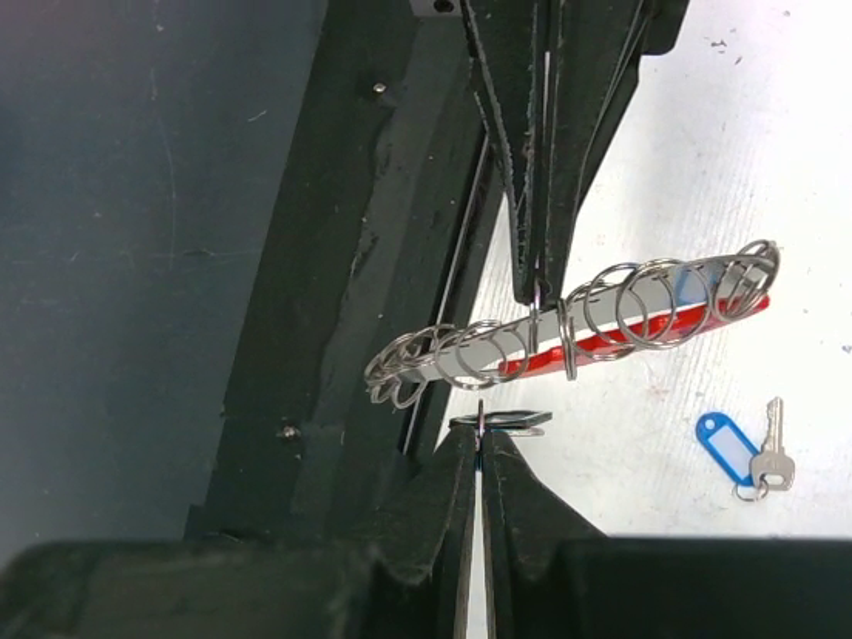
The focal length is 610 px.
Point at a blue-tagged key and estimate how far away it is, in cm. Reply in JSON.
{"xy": [718, 432], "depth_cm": 35.5}
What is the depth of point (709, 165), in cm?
36.7
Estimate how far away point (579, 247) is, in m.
0.38
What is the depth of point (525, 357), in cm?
16.9
